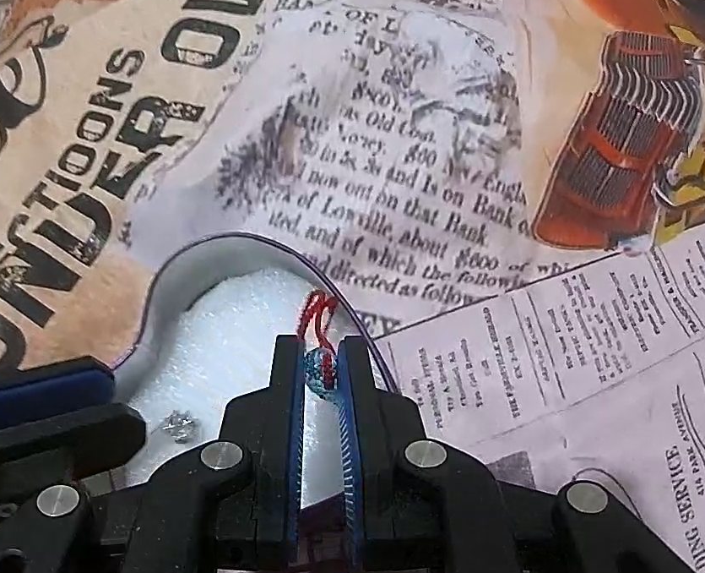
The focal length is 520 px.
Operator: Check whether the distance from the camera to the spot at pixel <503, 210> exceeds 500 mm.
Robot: No.
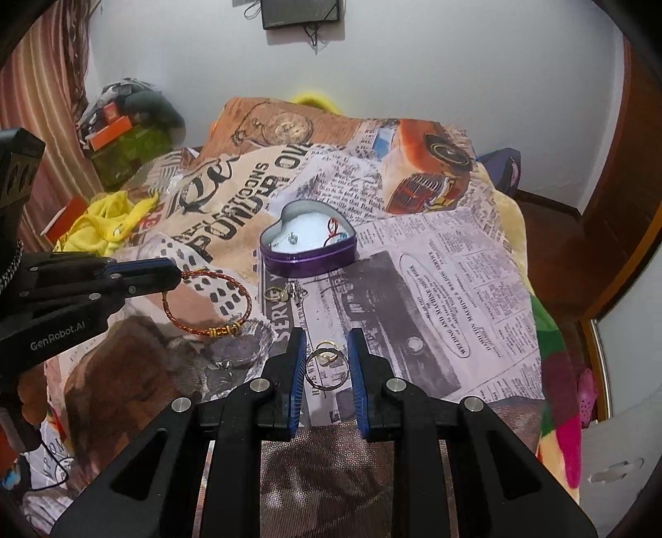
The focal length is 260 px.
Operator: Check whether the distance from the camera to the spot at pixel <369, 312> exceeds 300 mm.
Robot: No.
